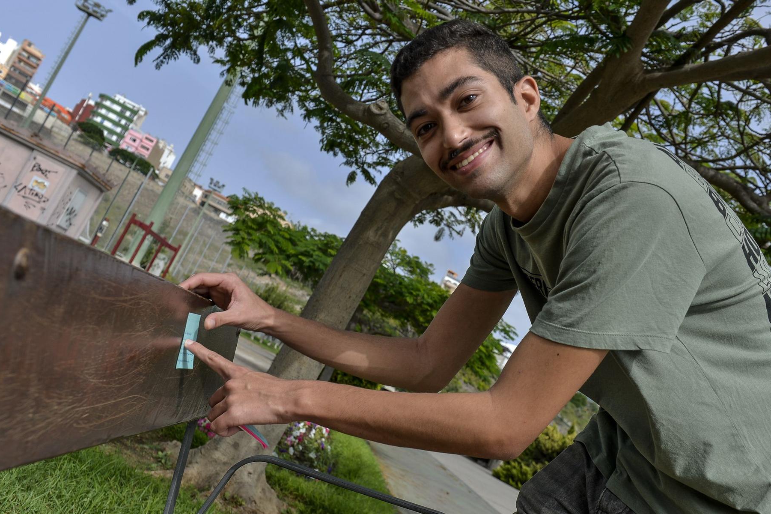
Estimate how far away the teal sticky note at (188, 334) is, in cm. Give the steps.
Endpoints: (197, 313), (183, 369)
Physical size ≈ 13.7 cm
Apparent size = √((197 − 183)² + (369 − 313)²) = 58 px
Focal length ≈ 640 px
Distance from the camera = focal length × physical size ÷ apparent size = 640 × 13.7 ÷ 58 = 151.2 cm
